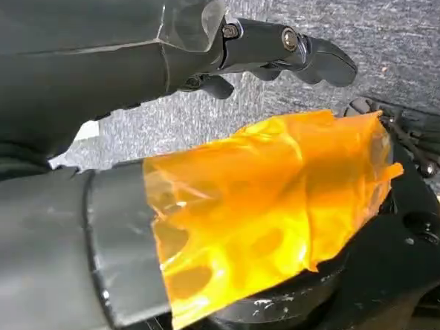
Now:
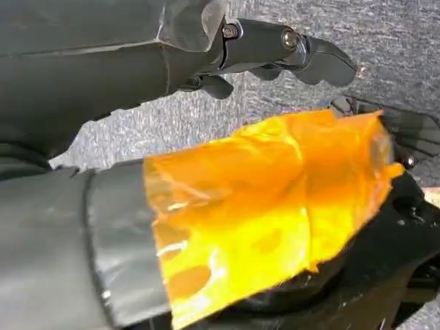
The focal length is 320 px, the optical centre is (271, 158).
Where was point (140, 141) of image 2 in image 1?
[162, 140]
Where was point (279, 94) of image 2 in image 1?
[297, 95]
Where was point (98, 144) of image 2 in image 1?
[123, 142]
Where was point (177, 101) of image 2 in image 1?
[196, 101]
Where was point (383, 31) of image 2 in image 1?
[406, 28]
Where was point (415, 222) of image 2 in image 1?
[427, 240]
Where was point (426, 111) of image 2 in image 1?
out of view
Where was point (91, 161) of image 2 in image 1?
[117, 158]
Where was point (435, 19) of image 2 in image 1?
out of view
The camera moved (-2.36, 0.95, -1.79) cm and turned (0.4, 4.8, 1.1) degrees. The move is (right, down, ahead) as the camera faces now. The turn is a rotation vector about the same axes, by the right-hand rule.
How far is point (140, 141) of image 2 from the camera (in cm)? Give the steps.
Same point in image 1: (162, 140)
Lens distortion: small
Without the rotation = (162, 140) rotated by (-0.4, -4.8, -1.1) degrees = (131, 144)
Parallax in x = 131 - 140 = -9 px, too small to triangulate
Depth by eye ~ 104.8 cm
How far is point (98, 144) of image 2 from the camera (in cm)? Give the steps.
Same point in image 1: (123, 142)
Lens distortion: small
Without the rotation = (123, 142) rotated by (-0.4, -4.8, -1.1) degrees = (89, 147)
Parallax in x = 89 - 98 = -9 px, too small to triangulate
Depth by eye ~ 117.7 cm
